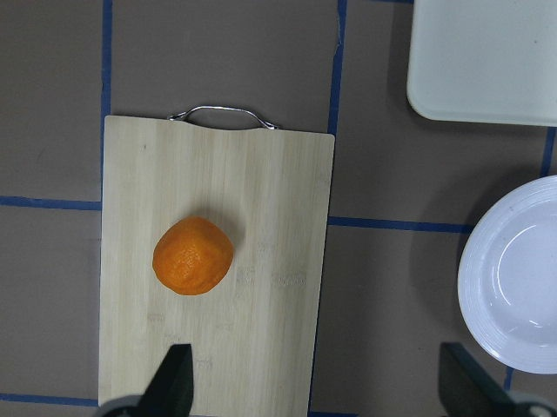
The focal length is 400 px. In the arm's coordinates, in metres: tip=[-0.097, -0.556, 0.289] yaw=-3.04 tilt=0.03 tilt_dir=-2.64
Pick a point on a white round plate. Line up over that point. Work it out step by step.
White round plate: at (507, 271)
Where the gripper would land: (287, 235)
Error right in the image ≈ 0.249 m
Error up in the image ≈ -0.048 m
Image right, in the arm's axes = (cos(yaw), sin(yaw)) = (cos(-3.04), sin(-3.04)) = (-0.995, -0.101)
Image up, in the arm's axes = (-sin(yaw), cos(yaw)) = (0.101, -0.995)
Move = error right × image right + error up × image up = 0.249 × (-0.995, -0.101) + (-0.048) × (0.101, -0.995) = (-0.253, 0.023) m
Target = tip + move = (-0.097, -0.556) + (-0.253, 0.023) = (-0.350, -0.533) m
Distance to move = √((-0.253)² + 0.023²) = 0.254 m
Lined up before the move (within 0.02 m)? 0.254 ≥ 0.02, so no
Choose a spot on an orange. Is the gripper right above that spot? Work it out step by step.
Orange: at (194, 252)
Where the gripper would land: (287, 235)
Error right in the image ≈ -0.089 m
Error up in the image ≈ -0.003 m
Image right, in the arm's axes = (cos(yaw), sin(yaw)) = (cos(-3.04), sin(-3.04)) = (-0.995, -0.101)
Image up, in the arm's axes = (-sin(yaw), cos(yaw)) = (0.101, -0.995)
Move = error right × image right + error up × image up = -0.089 × (-0.995, -0.101) + (-0.003) × (0.101, -0.995) = (0.088, 0.012) m
Target = tip + move = (-0.097, -0.556) + (0.088, 0.012) = (-0.009, -0.544) m
Distance to move = √(0.088² + 0.012²) = 0.089 m
Lined up (within 0.02 m)? 0.089 ≥ 0.02, so no
